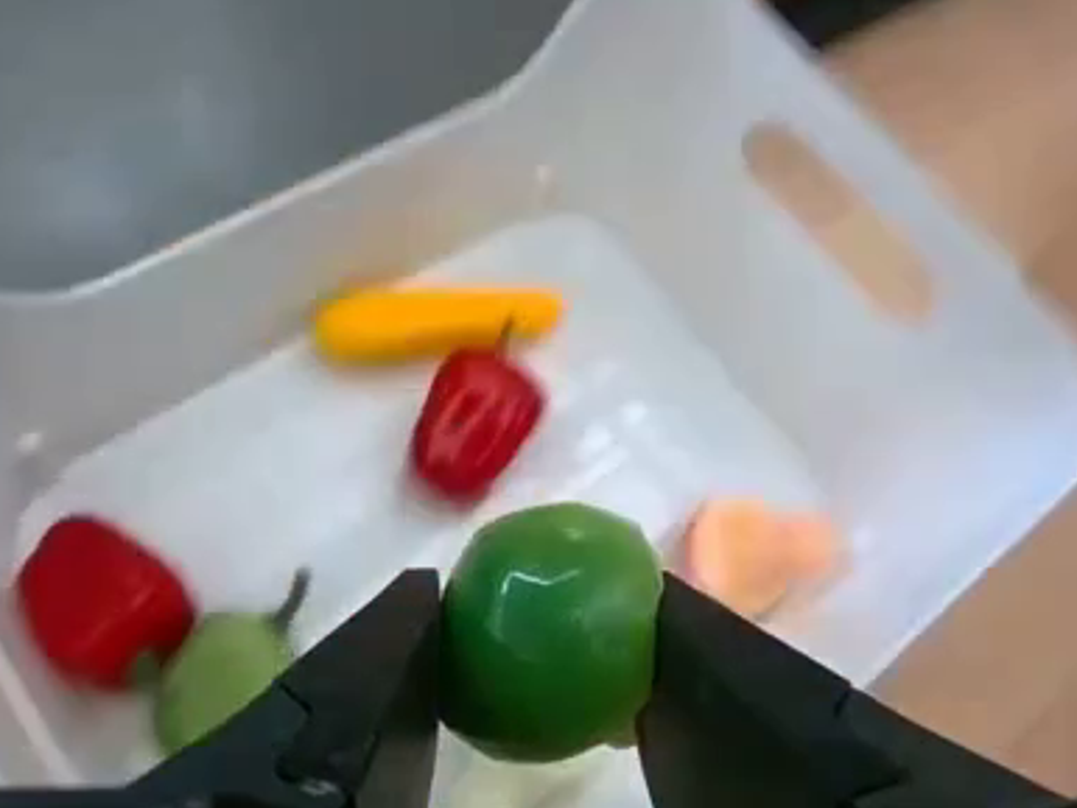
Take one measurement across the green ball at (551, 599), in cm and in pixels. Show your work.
Real size: about 2.8 cm
Edge pixels: (551, 504), (551, 761)
Apparent size = 761 - 504 = 257 px
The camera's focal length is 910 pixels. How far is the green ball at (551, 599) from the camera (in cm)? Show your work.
Distance from the camera = focal length * real size / apparent size = 910 * 2.8 / 257 = 9.9 cm
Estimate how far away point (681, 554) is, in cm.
22.5
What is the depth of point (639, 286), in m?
0.256
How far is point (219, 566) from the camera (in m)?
0.207
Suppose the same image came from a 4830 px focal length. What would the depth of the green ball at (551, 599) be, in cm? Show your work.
Distance from the camera = focal length * real size / apparent size = 4830 * 2.8 / 257 = 52.6 cm
